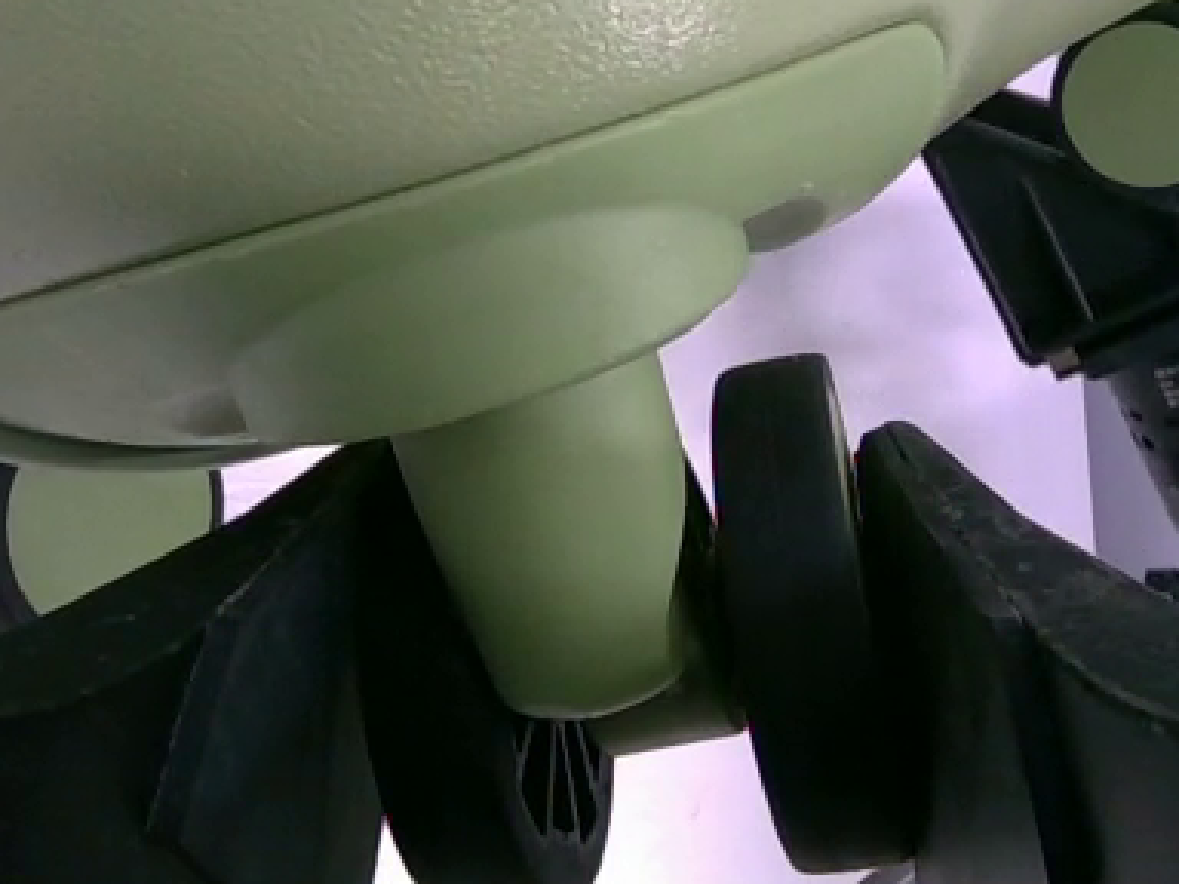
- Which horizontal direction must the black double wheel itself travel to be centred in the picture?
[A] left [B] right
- A
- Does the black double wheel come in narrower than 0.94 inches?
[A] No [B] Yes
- B
